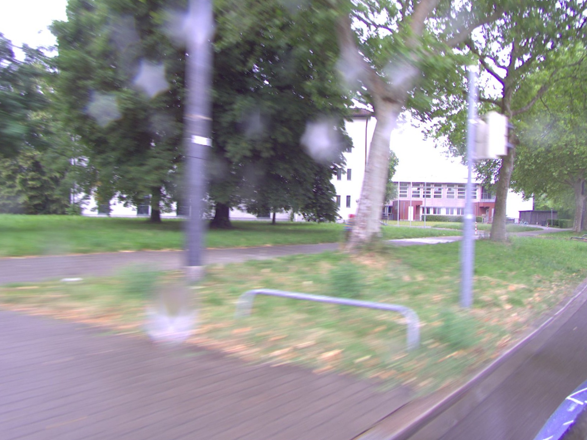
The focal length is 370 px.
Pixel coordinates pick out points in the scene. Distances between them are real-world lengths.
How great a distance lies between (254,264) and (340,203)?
438 inches

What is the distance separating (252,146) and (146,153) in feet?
14.6

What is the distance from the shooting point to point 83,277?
18.6ft

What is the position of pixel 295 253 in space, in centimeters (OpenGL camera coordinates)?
(4, -82, -943)

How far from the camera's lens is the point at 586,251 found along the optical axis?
49.5 ft

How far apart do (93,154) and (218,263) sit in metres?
12.7

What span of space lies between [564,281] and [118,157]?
610 inches

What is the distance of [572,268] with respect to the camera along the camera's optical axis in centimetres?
1077

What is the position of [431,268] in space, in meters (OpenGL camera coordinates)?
(3.12, -1.06, -8.43)

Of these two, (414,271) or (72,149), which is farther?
(72,149)

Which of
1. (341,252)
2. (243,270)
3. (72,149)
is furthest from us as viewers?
(72,149)

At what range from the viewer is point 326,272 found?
7220 millimetres

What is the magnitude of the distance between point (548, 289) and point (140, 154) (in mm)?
13817

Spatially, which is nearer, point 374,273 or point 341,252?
point 374,273

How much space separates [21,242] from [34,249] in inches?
21.3

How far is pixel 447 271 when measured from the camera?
811 cm

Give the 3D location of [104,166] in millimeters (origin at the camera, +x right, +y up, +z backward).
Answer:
(-7937, 2162, -15175)

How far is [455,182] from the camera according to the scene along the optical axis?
7845cm

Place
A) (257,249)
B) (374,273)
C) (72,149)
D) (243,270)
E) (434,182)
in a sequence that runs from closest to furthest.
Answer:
(243,270) → (374,273) → (257,249) → (72,149) → (434,182)

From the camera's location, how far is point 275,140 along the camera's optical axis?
14.7m

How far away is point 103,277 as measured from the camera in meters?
5.83

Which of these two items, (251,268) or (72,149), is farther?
(72,149)

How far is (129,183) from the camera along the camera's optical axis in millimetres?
14745
